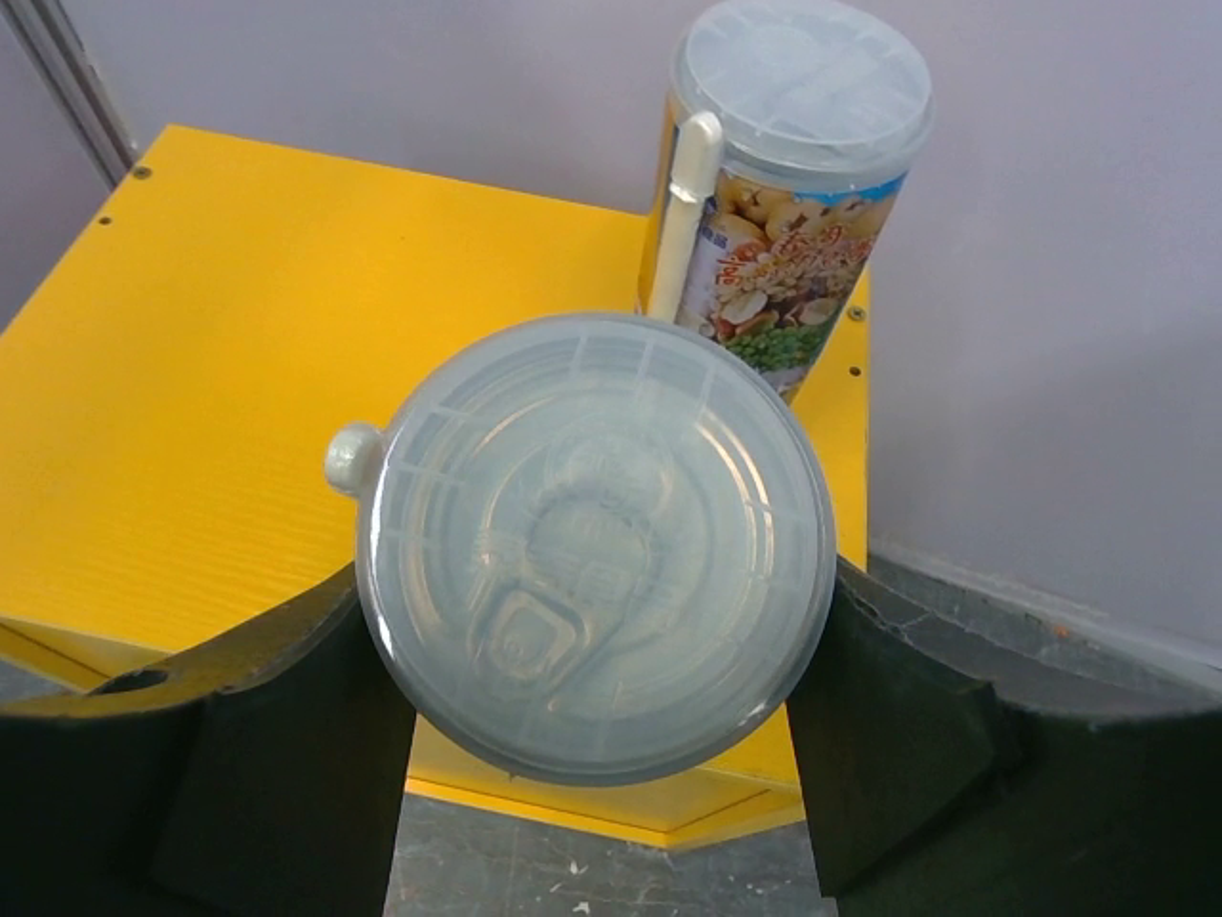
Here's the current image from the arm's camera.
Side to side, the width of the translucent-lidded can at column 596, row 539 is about 7 centimetres.
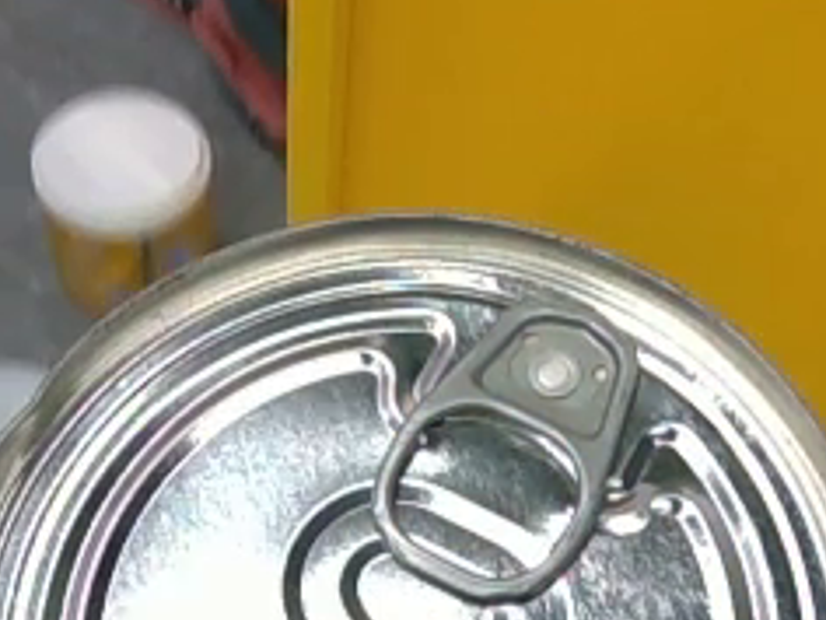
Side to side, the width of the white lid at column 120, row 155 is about 7 centimetres.
